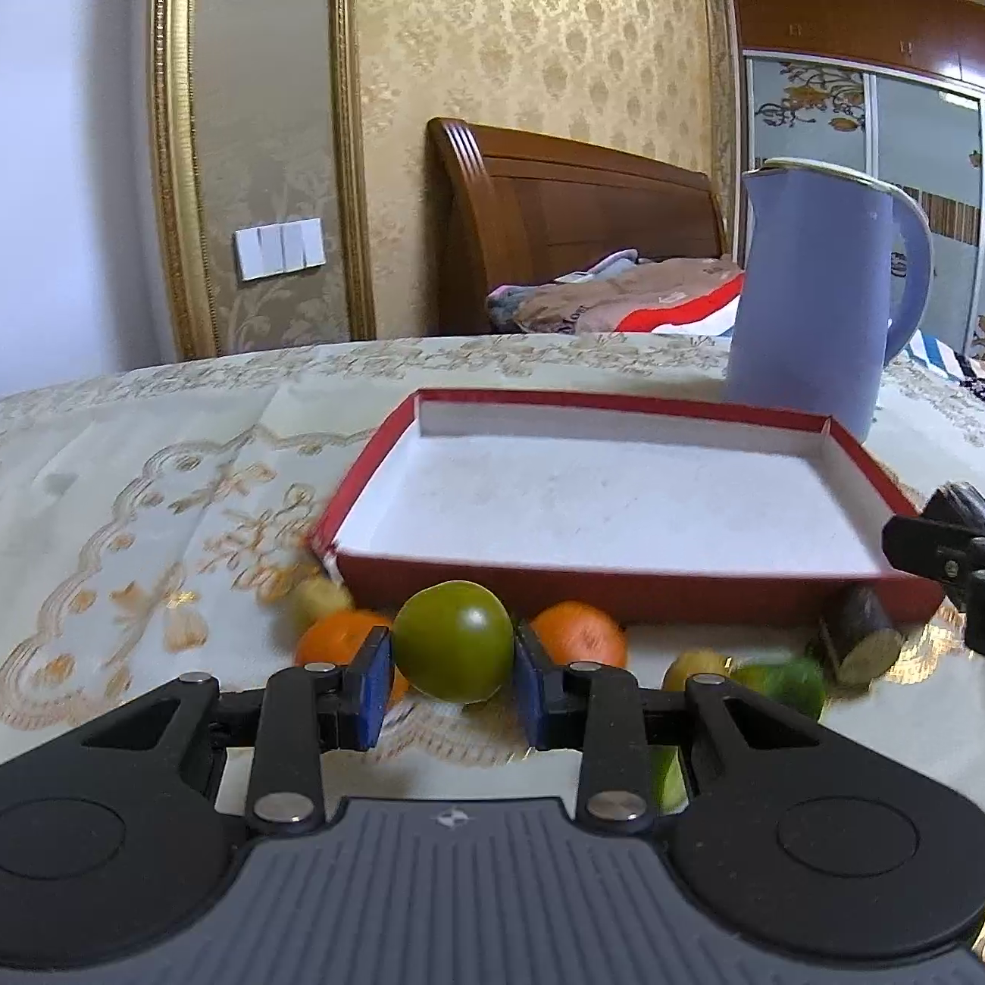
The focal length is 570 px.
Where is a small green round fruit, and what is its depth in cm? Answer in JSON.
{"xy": [450, 637], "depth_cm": 13.6}
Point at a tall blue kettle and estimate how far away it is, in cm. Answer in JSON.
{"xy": [817, 333], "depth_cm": 37.0}
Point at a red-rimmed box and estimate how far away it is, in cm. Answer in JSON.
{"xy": [636, 508], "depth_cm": 32.1}
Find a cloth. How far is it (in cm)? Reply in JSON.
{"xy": [92, 542], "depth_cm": 30.5}
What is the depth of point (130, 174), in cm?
70.7
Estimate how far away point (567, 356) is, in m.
0.572
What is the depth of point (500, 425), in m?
0.397
